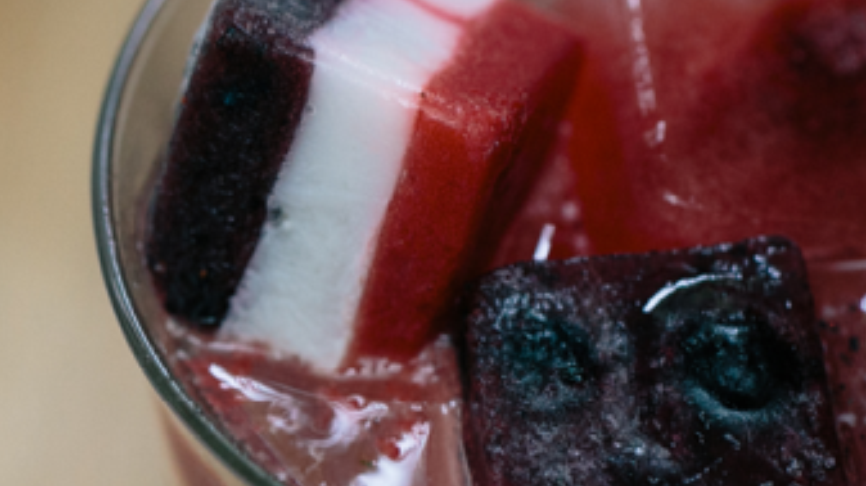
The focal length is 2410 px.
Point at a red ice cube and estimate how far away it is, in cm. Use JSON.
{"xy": [746, 99], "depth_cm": 21.9}
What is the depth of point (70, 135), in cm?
28.6
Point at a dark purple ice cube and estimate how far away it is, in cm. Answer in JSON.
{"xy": [651, 410], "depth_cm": 19.2}
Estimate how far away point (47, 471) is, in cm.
26.1
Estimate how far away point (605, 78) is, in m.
0.221
